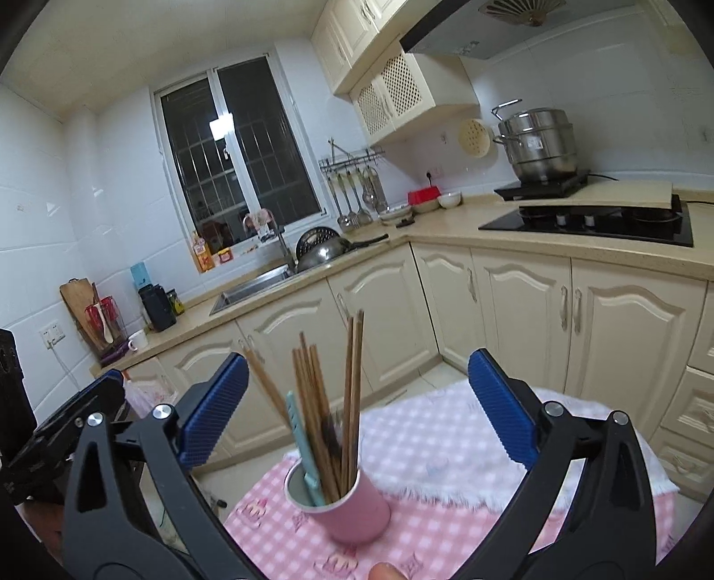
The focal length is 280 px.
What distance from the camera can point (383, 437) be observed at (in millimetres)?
357

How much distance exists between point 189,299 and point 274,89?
1493mm

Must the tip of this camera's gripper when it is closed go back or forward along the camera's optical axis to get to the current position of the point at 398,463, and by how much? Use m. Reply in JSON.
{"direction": "forward", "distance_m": 0.174}

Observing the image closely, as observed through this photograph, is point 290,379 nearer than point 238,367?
No

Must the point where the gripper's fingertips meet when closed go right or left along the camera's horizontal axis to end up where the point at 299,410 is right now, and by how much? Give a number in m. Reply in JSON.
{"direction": "left", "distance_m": 0.061}

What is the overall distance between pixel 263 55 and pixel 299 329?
1867 mm

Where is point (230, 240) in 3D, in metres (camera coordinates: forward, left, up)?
(1.602, 0.817, 0.214)

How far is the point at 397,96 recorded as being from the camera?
1.223m

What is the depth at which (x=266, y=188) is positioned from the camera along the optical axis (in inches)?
64.36

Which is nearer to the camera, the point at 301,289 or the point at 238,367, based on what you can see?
the point at 238,367

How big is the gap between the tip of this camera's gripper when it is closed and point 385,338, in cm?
123.4

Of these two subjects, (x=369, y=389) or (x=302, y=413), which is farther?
(x=369, y=389)

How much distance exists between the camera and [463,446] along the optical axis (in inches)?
11.42

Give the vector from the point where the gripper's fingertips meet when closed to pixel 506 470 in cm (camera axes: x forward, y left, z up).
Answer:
(9.9, -17.1, -19.3)

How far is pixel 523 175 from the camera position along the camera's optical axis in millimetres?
800

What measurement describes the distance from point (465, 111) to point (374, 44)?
601mm

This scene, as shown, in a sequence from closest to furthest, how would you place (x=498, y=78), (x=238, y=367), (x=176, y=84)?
(x=238, y=367), (x=498, y=78), (x=176, y=84)

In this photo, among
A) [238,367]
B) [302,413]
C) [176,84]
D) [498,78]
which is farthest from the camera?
[176,84]

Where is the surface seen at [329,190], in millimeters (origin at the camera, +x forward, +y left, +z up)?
(1702, 191, 539)

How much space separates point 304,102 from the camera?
60.60 inches

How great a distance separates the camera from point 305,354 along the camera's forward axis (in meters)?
0.267

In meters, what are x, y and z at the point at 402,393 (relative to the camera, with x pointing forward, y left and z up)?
(1.383, -0.231, -0.641)

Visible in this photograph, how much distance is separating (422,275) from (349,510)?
3.894 ft

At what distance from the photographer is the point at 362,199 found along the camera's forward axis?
5.819 ft

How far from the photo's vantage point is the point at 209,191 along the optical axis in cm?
150.4

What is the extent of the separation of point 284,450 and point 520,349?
121.4 cm

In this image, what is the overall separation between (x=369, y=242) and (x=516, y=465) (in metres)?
1.120
